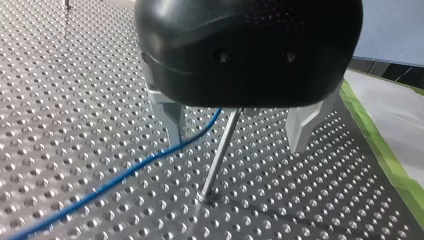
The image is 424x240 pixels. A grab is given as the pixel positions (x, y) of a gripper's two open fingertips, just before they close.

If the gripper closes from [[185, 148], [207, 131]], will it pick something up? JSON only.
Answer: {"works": false, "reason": "too_narrow"}

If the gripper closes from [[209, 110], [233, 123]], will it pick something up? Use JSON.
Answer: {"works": false, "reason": "off_balance"}

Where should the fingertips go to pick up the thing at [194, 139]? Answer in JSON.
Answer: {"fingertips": [[193, 128], [213, 138]]}

